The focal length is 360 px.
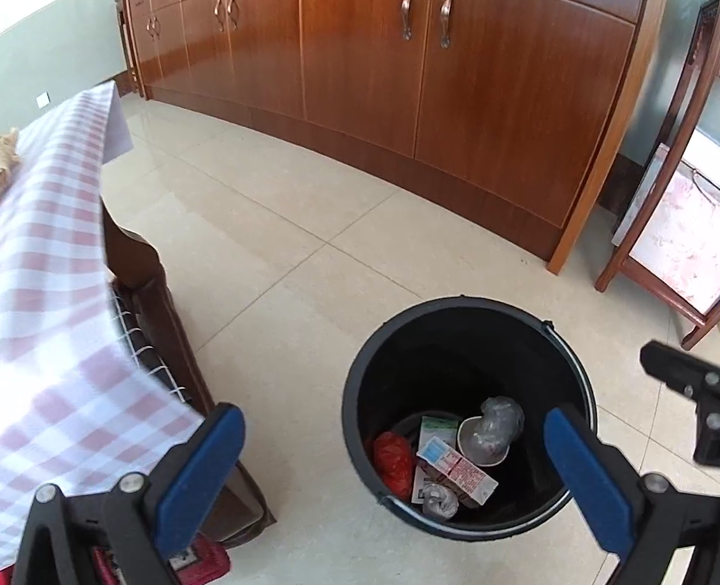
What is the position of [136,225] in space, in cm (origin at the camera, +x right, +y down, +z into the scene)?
(-63.9, -19.4, 86.0)

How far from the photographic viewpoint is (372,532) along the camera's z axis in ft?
1.364

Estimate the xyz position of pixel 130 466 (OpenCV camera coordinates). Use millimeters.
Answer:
(-118, 85, 137)

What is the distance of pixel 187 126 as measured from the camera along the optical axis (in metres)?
1.287

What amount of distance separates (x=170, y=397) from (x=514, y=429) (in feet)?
1.311

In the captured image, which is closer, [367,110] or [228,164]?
[367,110]

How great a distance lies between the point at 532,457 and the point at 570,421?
362 millimetres

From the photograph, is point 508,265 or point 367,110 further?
point 367,110

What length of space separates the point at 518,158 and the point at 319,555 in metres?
0.773

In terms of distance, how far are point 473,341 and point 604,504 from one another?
350mm

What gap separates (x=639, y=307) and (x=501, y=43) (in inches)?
25.98

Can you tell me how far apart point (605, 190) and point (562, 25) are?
664 millimetres

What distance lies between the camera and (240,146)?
1110 millimetres

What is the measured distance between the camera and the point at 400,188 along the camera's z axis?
0.916 meters

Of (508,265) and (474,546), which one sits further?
(508,265)

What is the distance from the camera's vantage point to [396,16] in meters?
0.581

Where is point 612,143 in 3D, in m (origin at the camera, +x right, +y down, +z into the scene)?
(0.431, -0.267, 0.466)

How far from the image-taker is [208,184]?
96.6 cm

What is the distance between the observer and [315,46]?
2.507 feet

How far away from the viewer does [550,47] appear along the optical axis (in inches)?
17.20

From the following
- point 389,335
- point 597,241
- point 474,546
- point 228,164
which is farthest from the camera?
point 228,164

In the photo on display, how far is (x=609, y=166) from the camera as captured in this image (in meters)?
0.494

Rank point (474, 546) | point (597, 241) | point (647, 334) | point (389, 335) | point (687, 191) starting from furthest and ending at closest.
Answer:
point (597, 241) > point (647, 334) > point (687, 191) > point (474, 546) > point (389, 335)
